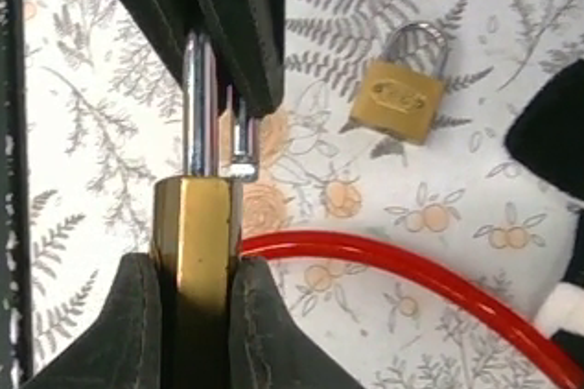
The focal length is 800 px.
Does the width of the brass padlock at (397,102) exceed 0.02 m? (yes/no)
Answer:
yes
